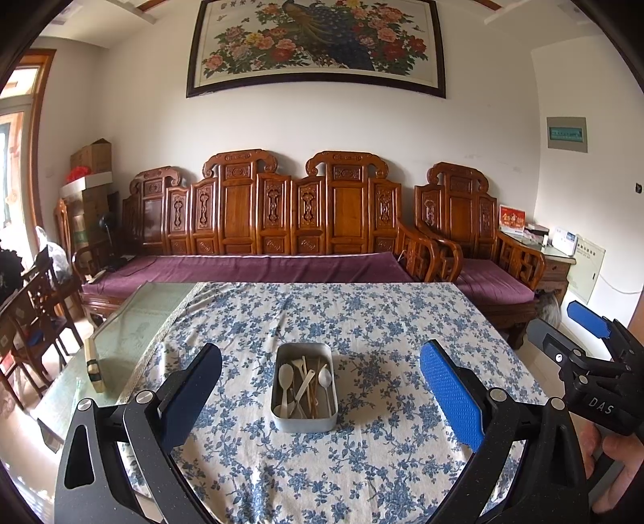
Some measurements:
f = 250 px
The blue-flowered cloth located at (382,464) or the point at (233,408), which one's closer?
blue-flowered cloth located at (382,464)
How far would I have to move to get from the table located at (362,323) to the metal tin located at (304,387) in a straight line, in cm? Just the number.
30.8
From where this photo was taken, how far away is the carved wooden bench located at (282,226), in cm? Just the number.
151.1
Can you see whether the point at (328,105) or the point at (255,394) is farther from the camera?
point at (328,105)
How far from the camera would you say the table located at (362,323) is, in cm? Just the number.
72.0
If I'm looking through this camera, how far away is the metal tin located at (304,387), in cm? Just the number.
46.9
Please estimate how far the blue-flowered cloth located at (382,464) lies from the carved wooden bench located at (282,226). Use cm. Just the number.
138.5
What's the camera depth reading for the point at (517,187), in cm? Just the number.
143.0
